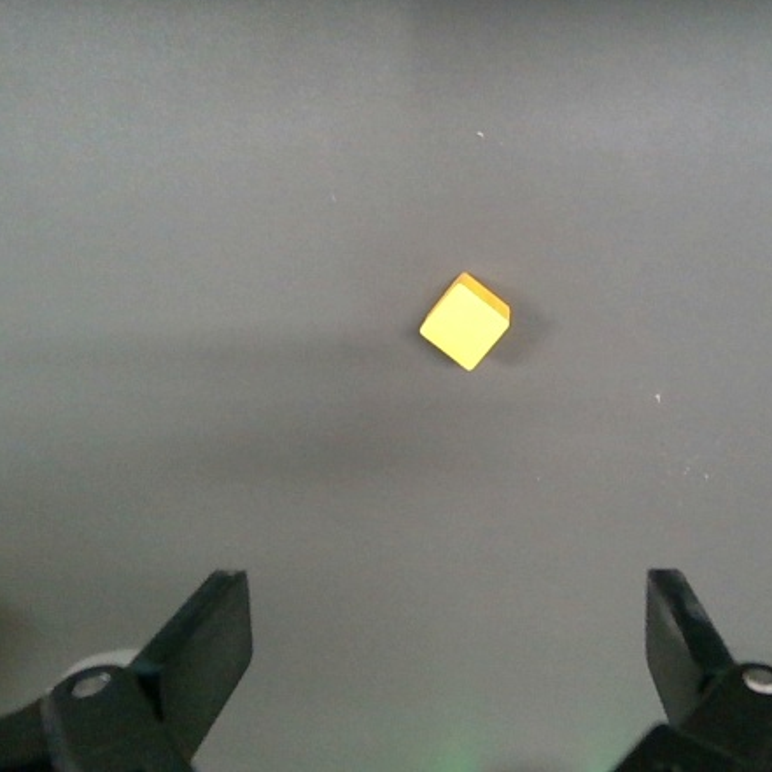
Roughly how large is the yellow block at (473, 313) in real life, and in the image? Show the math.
Real span ≈ 5.7 cm
Edges: (444, 350), (491, 292)
Span in pixels = √((491 - 444)² + (350 - 292)²) = 75 px
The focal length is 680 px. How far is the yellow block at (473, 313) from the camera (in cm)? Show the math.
Depth = focal length × real span / span in pixels = 680 × 5.7 / 75 = 51.7 cm
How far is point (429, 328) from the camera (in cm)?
50.8
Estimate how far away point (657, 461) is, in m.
0.59
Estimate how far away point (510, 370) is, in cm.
57.1
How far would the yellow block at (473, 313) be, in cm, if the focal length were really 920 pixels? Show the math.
Depth = focal length × real span / span in pixels = 920 × 5.7 / 75 = 69.9 cm
